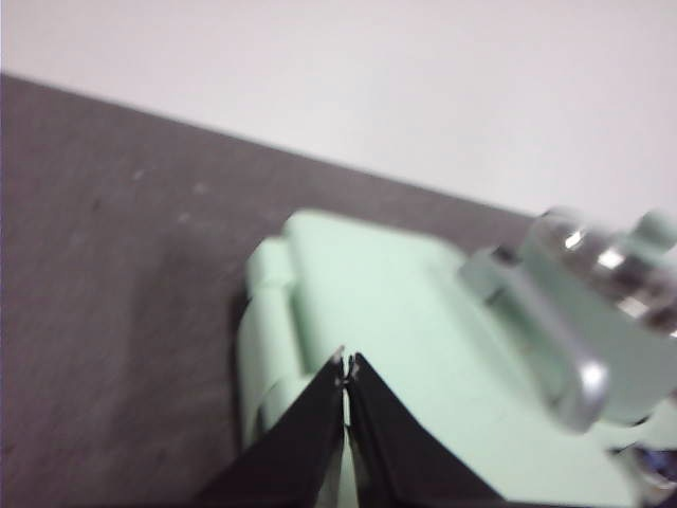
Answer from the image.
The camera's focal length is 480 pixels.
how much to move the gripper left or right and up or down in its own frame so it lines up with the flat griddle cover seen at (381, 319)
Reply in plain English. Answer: In the gripper's frame, pointing the fingers straight at the flat griddle cover seen at (381, 319) calls for a shift of 2.0 cm to the right and 6.8 cm down.
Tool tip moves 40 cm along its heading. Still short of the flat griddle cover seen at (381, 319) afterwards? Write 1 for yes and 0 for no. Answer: 0
